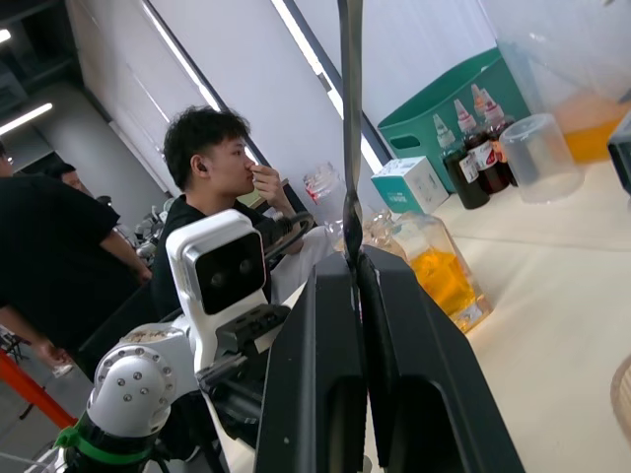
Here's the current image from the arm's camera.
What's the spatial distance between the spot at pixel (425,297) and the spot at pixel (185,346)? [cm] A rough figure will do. 23
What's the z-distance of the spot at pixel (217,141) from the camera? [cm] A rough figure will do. 96
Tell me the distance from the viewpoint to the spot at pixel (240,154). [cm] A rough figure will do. 99
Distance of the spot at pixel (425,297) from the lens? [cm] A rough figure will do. 7
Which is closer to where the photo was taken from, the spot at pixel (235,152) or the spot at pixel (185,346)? spot at pixel (185,346)
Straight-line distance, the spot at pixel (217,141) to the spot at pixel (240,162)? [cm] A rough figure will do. 7
